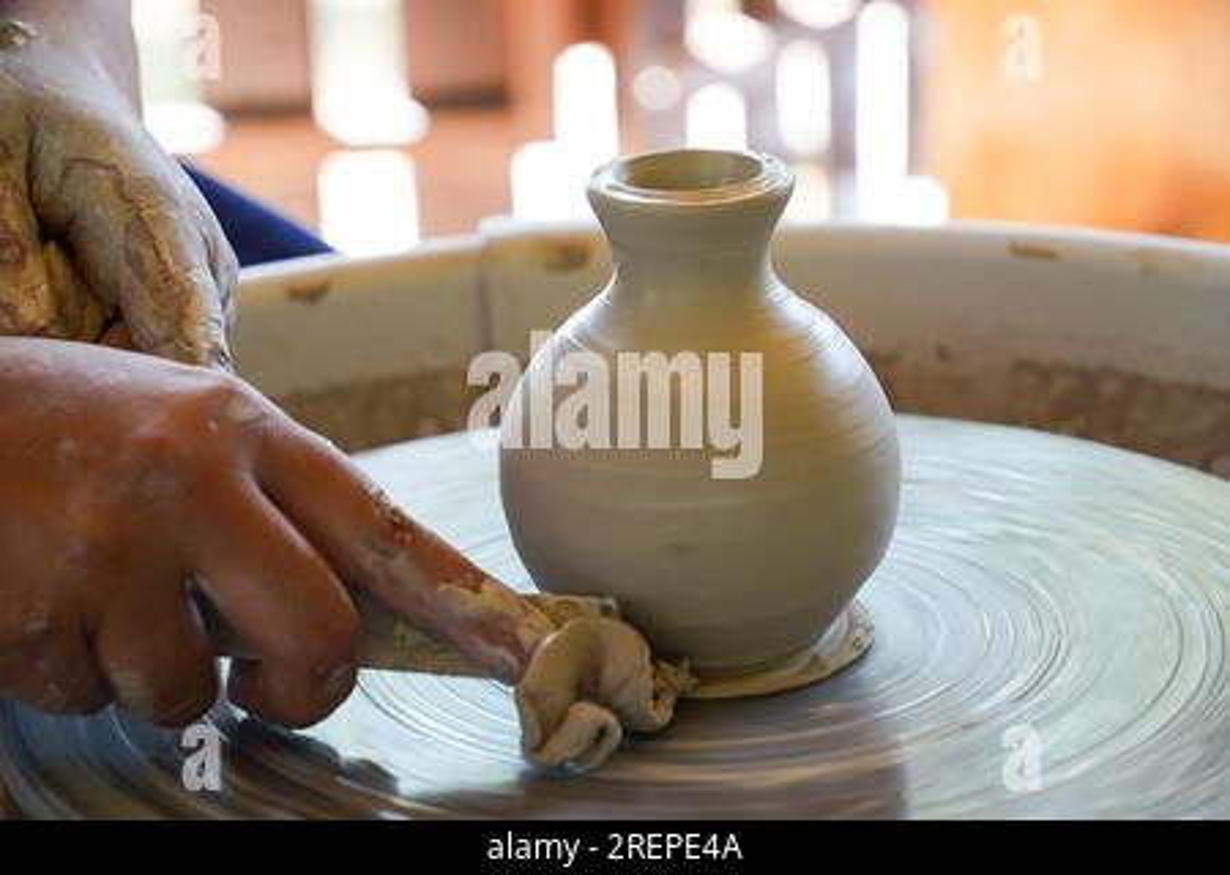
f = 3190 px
Question: Give me the width of the lump of clay at (x=594, y=693), please. Tell me briefly.
Answer: Close to 4.2 centimetres.

Question: Give me the width of the wet clay vase at (x=709, y=496), please. Tell me briefly.
Answer: Close to 9.9 centimetres.

Question: So how far away from us is the lump of clay at (x=594, y=693) in this picture? Tell me briefly.
Answer: Looks like 79.1 centimetres.

